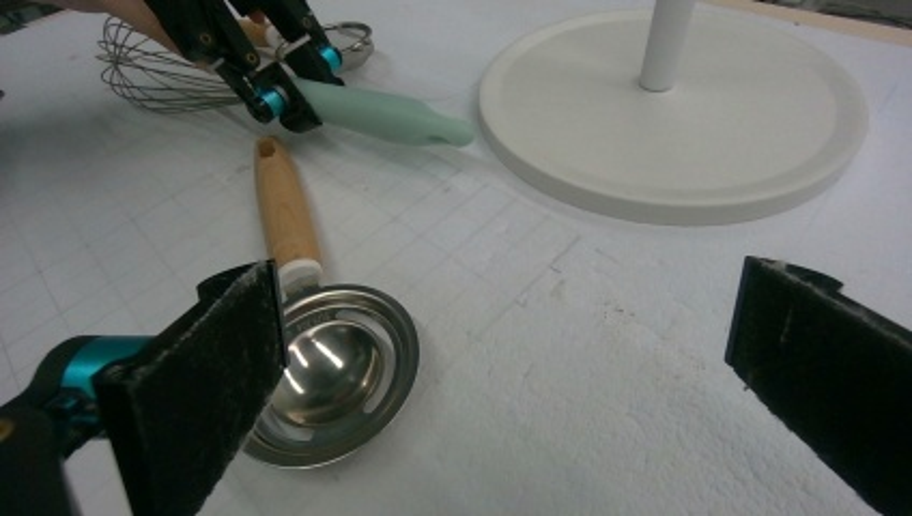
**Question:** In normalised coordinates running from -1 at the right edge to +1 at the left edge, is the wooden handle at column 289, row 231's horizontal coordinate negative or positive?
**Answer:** positive

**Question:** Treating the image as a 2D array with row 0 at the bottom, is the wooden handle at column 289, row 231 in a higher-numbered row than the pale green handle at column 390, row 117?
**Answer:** no

